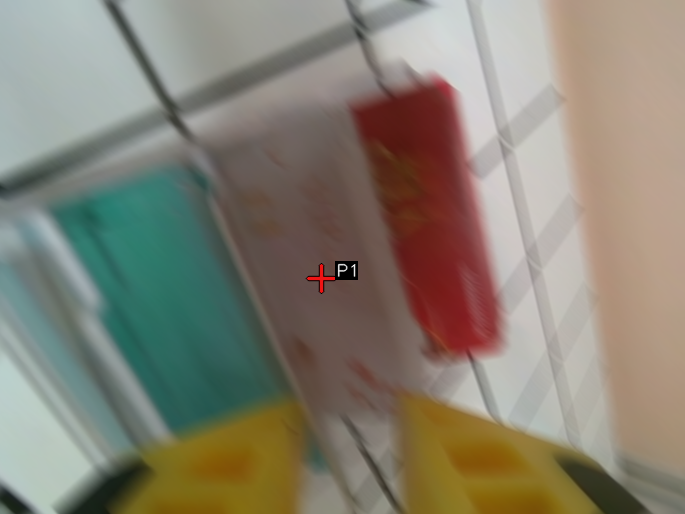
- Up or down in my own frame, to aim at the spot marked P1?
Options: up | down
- up
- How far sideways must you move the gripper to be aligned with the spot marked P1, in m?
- left: 0.008m
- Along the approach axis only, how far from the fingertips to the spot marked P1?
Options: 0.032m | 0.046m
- 0.032m
